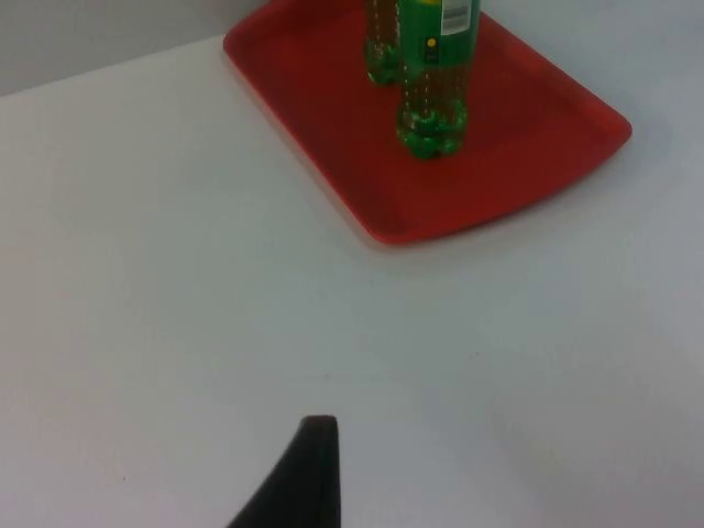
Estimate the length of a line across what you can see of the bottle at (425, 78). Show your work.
Physical size ≈ 5.1 cm
Opposite edges: (401, 78), (466, 79)
Size in pixels = sqrt((466 - 401)^2 + (79 - 78)^2) = 65 px
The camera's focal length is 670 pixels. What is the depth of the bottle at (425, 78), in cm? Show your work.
Depth = focal length * physical size / size in pixels = 670 * 5.1 / 65 = 52.6 cm
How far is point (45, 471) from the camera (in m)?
0.421
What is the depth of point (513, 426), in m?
0.427
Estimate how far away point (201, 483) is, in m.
0.412
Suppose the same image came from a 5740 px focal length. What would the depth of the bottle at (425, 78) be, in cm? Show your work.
Depth = focal length * physical size / size in pixels = 5740 * 5.1 / 65 = 450.4 cm
